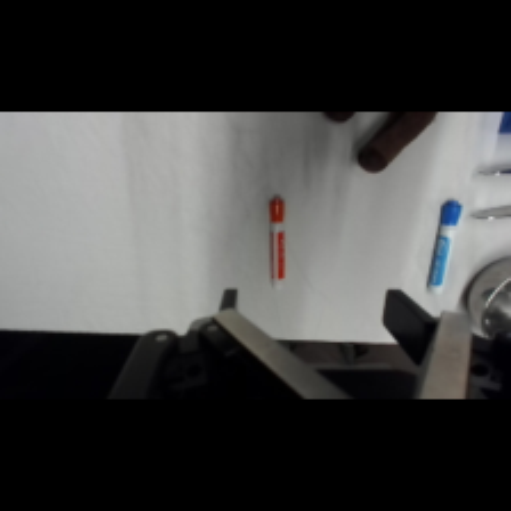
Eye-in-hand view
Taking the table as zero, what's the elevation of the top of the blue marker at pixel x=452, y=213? Approx. 0.016 meters
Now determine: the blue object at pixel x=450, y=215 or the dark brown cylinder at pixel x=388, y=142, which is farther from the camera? The blue object
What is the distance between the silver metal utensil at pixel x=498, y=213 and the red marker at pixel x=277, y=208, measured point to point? Approx. 0.277 meters
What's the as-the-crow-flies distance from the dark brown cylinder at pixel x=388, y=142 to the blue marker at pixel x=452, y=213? Approx. 0.138 meters
